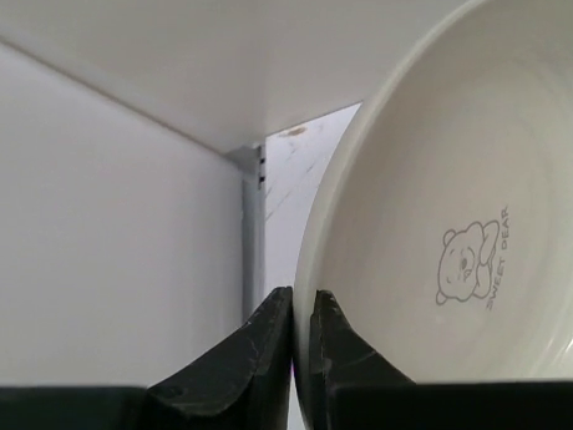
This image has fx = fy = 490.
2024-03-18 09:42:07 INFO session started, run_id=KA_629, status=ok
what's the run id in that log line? it's KA_629
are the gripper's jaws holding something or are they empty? they're closed on the rim of a pale, round dish.
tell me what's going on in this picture a black gripper is holding the edge of a cream dish with a cartoon bear on it, next to some plain white panels.
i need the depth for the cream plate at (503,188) roughly 19.0 centimetres
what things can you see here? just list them a cream dish, black gripper fingers, white panels, a grey metal strip
